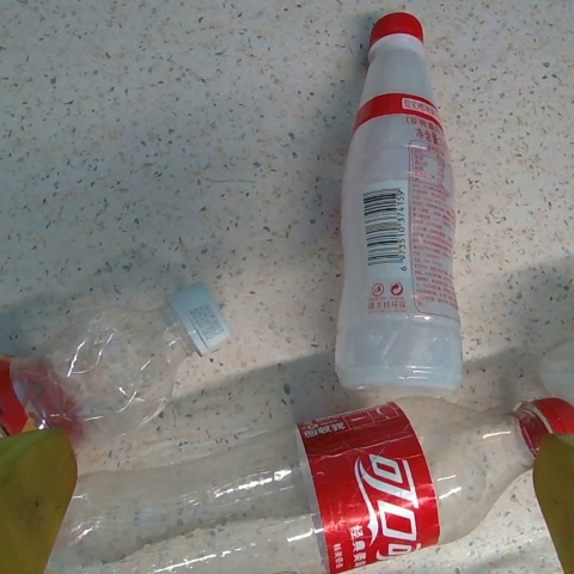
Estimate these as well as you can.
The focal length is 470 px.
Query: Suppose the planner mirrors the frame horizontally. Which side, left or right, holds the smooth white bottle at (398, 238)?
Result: left
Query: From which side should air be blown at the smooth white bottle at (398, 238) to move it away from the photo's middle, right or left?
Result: left
